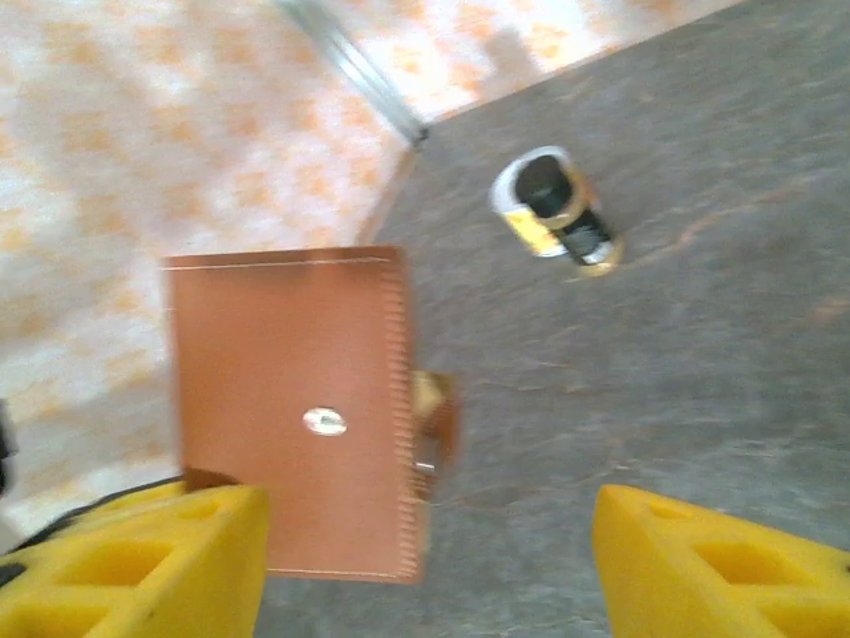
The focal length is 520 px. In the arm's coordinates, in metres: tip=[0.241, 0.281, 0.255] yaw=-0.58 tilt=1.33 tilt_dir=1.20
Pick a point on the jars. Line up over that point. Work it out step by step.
Jars: pixel (551, 208)
Going straight down, the gripper lands: below the picture
Offset right in the picture ≈ -0.008 m
Offset up in the picture ≈ 0.273 m
Picture right, in the arm's axes = (cos(yaw), sin(yaw)) = (cos(-0.58), sin(-0.58)) = (0.836, -0.548)
Picture up, in the arm's axes = (-sin(yaw), cos(yaw)) = (0.548, 0.836)
Move = offset right · picture right + offset up · picture up = -0.008 · (0.836, -0.548) + 0.273 · (0.548, 0.836) = (0.143, 0.233) m
Target = tip + move = (0.241, 0.281) + (0.143, 0.233) = (0.384, 0.514) m
Distance to move = √(0.143² + 0.233²) = 0.273 m
Already lined up (within 0.02 m)? 0.273 ≥ 0.02, so no
